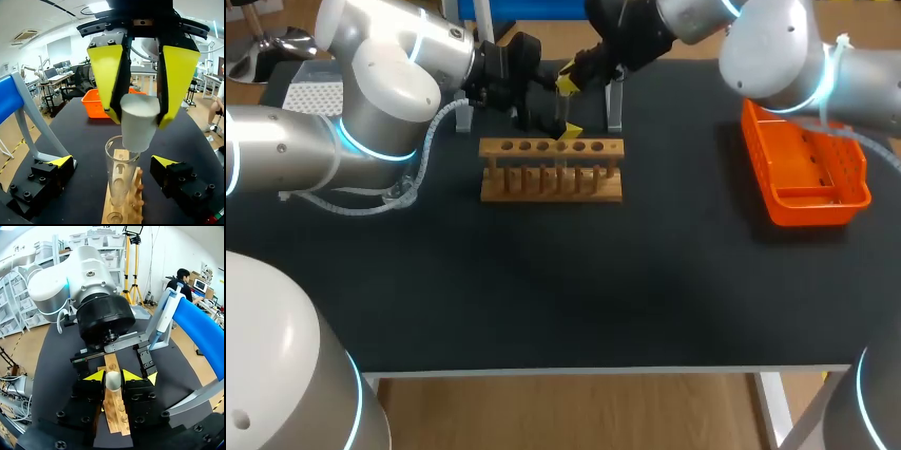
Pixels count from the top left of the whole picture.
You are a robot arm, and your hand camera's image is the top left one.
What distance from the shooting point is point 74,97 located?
162.8 cm

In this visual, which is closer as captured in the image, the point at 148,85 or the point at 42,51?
the point at 148,85

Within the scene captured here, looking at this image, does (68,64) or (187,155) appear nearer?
(187,155)

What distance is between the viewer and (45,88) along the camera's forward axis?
6.547ft

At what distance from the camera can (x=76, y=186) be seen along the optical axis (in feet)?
0.67

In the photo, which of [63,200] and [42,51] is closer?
[63,200]

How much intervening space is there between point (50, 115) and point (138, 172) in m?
2.31

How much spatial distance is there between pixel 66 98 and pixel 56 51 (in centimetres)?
488.2

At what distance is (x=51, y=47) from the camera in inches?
176.05

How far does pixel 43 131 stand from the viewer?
0.19 m

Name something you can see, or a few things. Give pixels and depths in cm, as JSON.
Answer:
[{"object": "bench", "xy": [81, 138], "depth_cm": 35.7}]

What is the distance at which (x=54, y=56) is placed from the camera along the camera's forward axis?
15.616 feet

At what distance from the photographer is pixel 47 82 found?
165.6cm

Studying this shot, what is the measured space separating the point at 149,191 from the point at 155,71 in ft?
6.19

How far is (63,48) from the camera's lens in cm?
455.4

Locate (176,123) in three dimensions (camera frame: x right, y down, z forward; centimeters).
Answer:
(27.3, 4.8, 39.2)

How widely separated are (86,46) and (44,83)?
3942mm

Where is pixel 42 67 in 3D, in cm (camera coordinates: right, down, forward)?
(-189.8, -125.9, 227.9)
